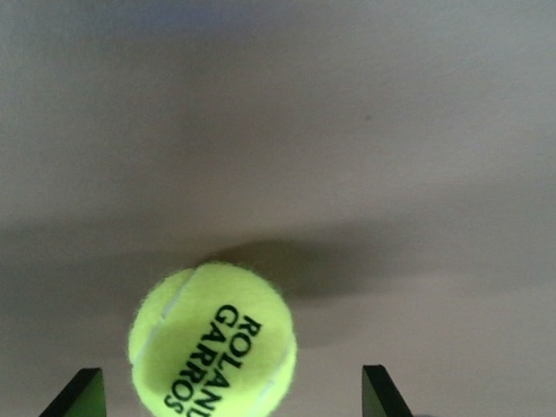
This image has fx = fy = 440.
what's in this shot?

A yellow-green tennis ball with black Roland Garros lettering sits on a plain greyish surface, with two dark gripper fingertips at the bottom edge.

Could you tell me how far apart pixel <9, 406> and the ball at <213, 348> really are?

0.188 m

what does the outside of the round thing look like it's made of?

Fuzzy felt

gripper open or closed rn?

The gripper is open.

